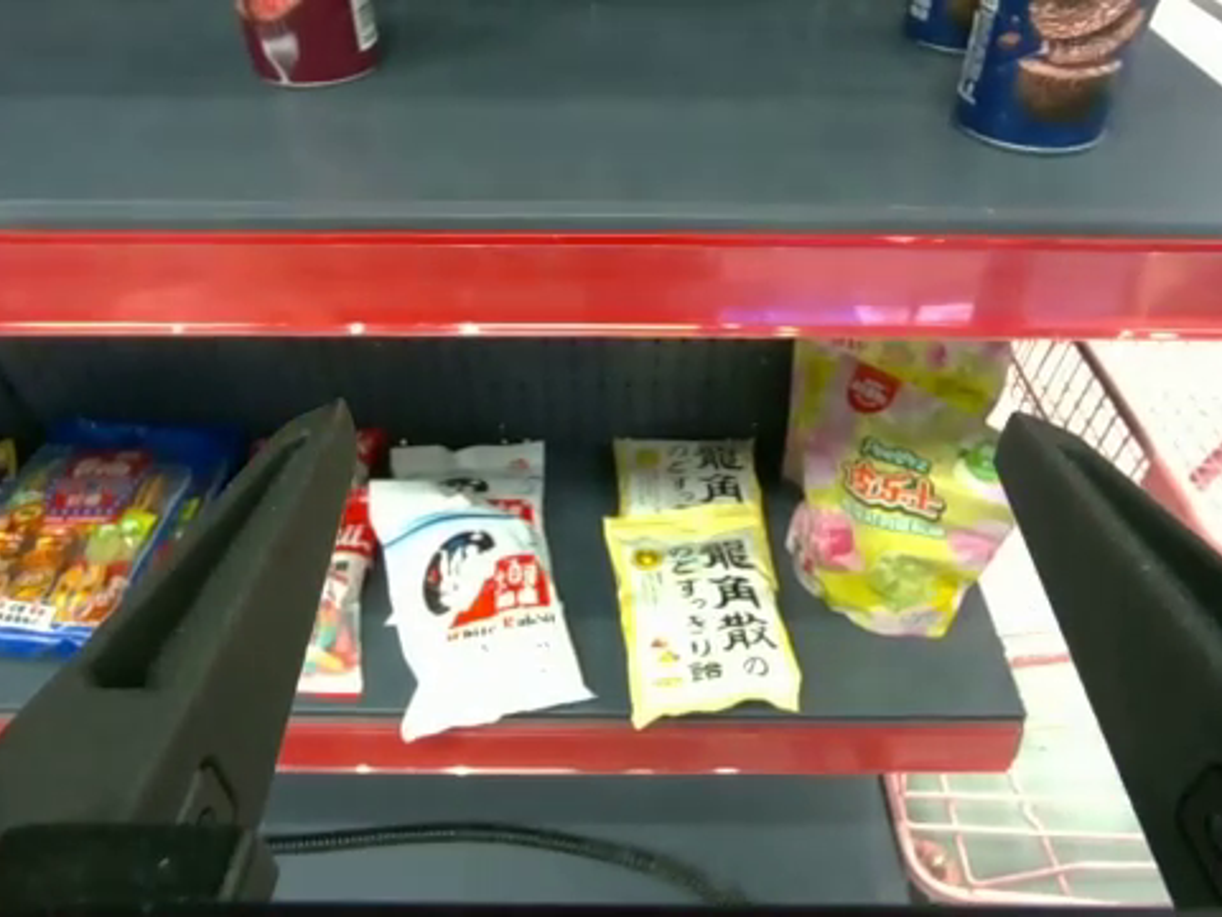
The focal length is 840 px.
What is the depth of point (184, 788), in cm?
7.8
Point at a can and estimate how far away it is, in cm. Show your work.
Position in the image: (291, 54)
Endpoints: (245, 43), (378, 43)
Size in pixels = 378 − 245 = 133 px
Physical size ≈ 6.2 cm
Distance = focal length × physical size ÷ size in pixels = 840 × 6.2 ÷ 133 = 39.2 cm
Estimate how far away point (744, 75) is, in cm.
41.3
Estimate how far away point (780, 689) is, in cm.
59.2
